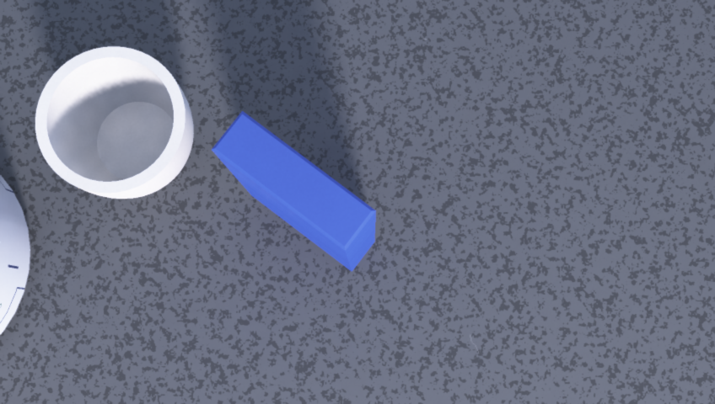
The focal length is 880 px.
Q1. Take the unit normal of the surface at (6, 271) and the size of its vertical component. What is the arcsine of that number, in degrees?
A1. 0

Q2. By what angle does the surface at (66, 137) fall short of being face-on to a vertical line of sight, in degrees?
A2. 83

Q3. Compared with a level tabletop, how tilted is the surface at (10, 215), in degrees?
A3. 90

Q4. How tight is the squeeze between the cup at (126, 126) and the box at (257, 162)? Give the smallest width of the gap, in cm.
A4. 2

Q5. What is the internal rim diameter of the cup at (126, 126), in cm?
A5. 4

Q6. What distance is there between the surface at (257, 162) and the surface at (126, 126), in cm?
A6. 10

